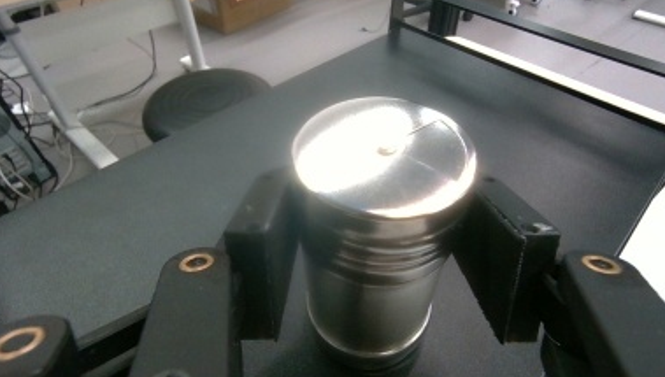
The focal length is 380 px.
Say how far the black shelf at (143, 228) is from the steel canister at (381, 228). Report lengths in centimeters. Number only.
13.4
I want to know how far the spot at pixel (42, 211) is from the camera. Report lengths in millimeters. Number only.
169
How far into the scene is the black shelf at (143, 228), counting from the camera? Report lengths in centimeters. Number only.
16.3
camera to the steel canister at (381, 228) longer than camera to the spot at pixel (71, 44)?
No.
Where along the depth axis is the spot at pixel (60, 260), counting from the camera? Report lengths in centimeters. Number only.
15.2
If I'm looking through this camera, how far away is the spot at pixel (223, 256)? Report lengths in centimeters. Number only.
7.1
